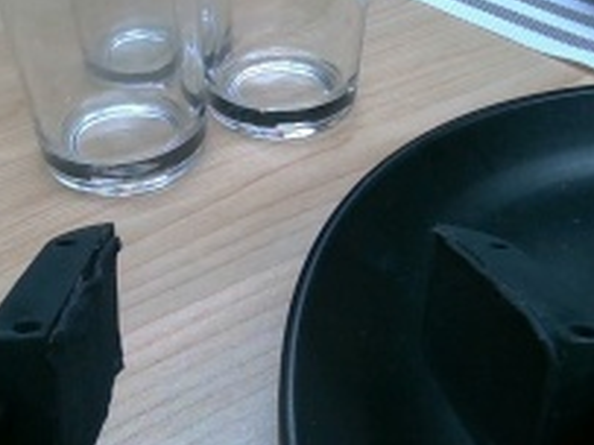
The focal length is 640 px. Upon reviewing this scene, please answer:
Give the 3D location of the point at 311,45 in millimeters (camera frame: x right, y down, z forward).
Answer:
(4, -57, 209)

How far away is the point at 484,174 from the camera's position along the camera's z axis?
169 millimetres

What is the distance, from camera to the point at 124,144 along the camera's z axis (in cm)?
19.0

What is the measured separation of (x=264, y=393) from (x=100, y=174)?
3.58 inches

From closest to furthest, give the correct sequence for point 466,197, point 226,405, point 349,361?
point 349,361 < point 226,405 < point 466,197

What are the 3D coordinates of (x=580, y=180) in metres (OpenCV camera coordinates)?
(0.075, -0.011, 0.182)

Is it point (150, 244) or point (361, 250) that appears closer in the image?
point (361, 250)

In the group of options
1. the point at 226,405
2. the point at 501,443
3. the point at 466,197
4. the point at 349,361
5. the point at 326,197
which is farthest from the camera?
the point at 326,197

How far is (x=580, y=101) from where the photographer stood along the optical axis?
18.1cm

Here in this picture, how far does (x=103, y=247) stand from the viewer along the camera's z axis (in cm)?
9.0

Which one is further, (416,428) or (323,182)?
(323,182)

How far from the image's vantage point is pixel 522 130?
0.577 ft

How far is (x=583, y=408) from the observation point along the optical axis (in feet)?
0.242

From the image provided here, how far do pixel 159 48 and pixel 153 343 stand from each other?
0.083 metres

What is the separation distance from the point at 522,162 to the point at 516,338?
108 millimetres

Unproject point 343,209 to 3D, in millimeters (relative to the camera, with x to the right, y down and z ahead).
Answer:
(10, -3, 140)

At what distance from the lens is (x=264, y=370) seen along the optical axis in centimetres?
15.2

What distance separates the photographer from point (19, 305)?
72mm

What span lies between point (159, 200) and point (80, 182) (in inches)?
1.03

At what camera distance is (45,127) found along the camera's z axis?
0.625 ft

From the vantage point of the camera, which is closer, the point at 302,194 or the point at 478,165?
the point at 478,165

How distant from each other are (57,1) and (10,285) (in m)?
0.078

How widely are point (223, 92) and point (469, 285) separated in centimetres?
15.0
